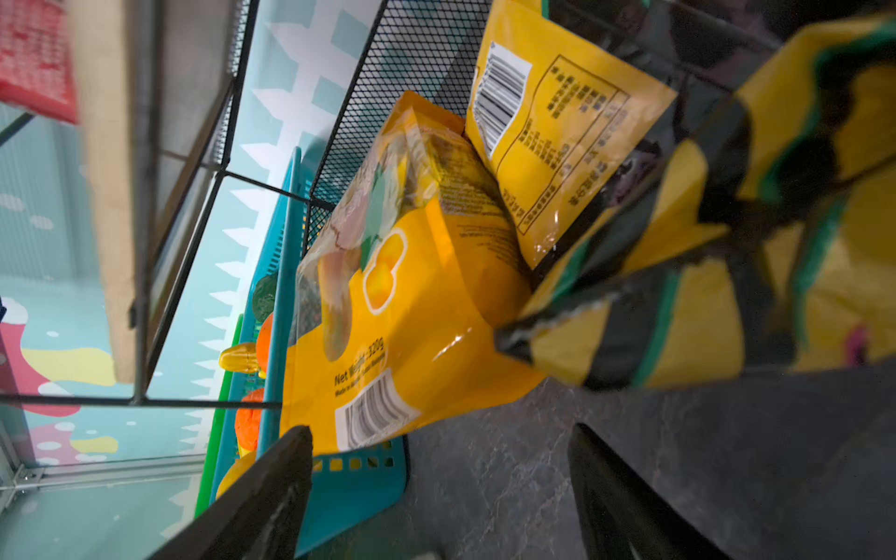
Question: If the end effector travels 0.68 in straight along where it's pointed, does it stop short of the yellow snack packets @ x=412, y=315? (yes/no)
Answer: yes

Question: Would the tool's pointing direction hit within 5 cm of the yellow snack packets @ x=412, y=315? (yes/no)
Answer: yes

